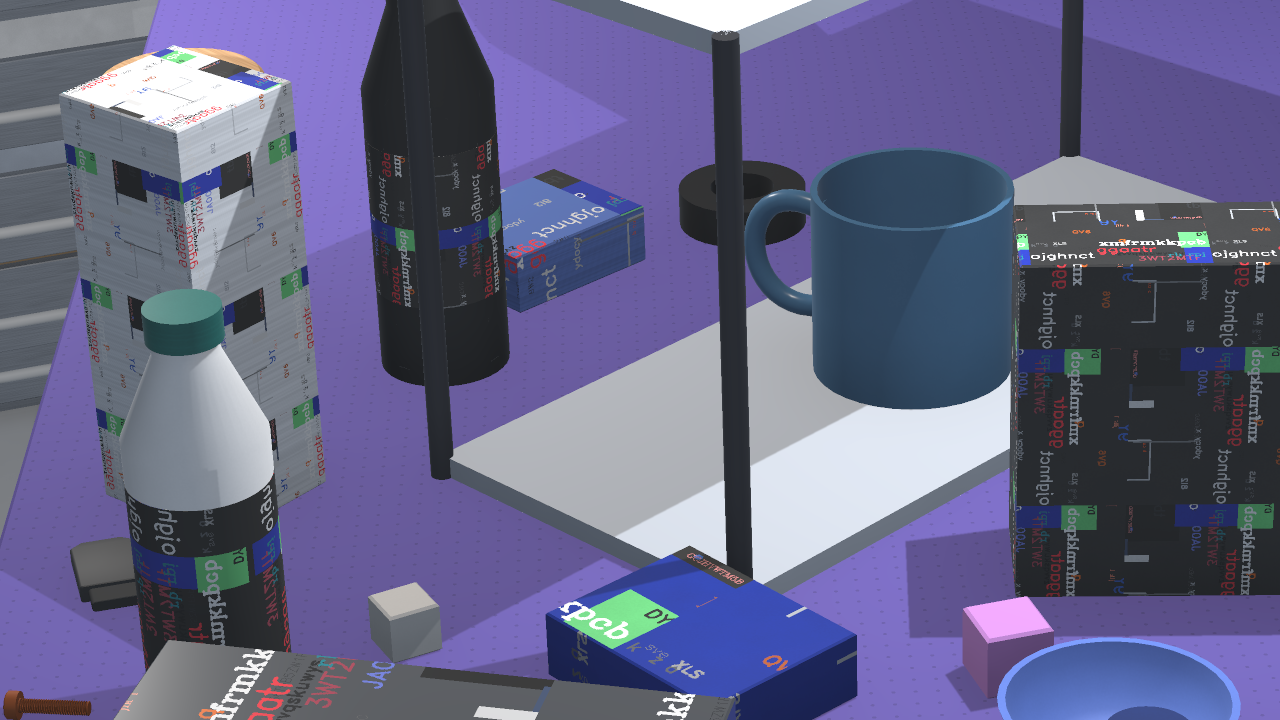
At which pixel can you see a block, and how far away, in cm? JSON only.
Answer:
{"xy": [405, 622], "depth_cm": 142.1}

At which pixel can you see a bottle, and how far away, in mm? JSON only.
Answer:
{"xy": [201, 489], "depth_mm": 1325}

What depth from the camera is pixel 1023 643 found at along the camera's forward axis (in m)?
1.380

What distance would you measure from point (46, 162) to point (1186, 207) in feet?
7.369

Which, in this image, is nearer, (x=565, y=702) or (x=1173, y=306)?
(x=565, y=702)

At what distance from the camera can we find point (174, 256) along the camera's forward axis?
1.464 m

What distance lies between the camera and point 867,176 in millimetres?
1624

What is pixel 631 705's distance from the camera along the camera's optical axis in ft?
4.172

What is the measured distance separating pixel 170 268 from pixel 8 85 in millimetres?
1921

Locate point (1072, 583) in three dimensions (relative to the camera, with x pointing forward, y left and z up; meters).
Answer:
(1.451, -0.176, -0.091)

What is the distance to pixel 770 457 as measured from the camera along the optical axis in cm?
154.9

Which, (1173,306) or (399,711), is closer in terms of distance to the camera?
(399,711)

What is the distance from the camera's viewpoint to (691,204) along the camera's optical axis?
176.7cm

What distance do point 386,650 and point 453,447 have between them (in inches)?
7.00

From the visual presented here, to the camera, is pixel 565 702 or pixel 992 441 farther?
pixel 992 441

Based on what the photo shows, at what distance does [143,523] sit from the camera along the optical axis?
4.396 ft

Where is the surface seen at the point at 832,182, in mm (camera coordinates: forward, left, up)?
(1610, -87, 80)

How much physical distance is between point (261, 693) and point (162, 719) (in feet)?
0.122

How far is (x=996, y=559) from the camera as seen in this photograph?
148.4 cm
